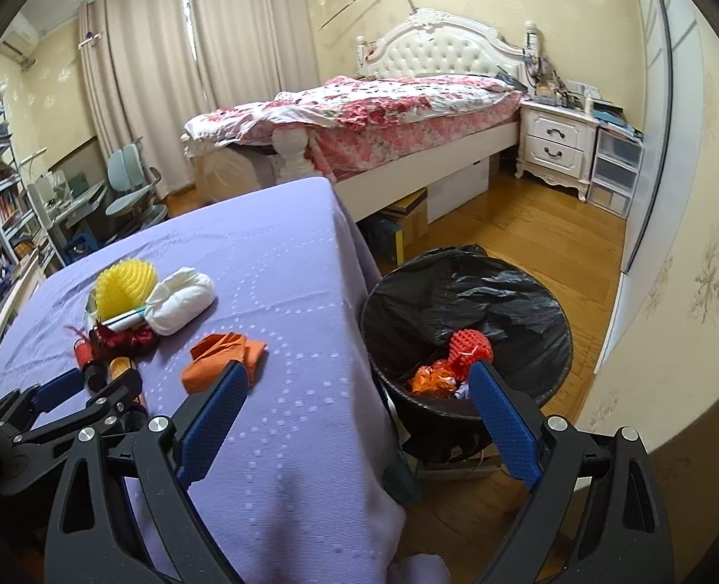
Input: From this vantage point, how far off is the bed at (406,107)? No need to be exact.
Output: It's about 84 centimetres away.
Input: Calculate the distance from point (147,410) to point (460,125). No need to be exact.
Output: 138 centimetres
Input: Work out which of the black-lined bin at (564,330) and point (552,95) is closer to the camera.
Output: Closer: the black-lined bin at (564,330)
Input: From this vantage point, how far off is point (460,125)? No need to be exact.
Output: Close to 109 centimetres.
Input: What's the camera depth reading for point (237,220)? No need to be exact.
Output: About 33 centimetres.
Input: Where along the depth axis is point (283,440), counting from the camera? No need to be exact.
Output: Point (283,440) sits about 13 centimetres away.
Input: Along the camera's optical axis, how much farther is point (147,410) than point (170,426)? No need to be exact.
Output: Point (147,410) sits 8 centimetres further back.
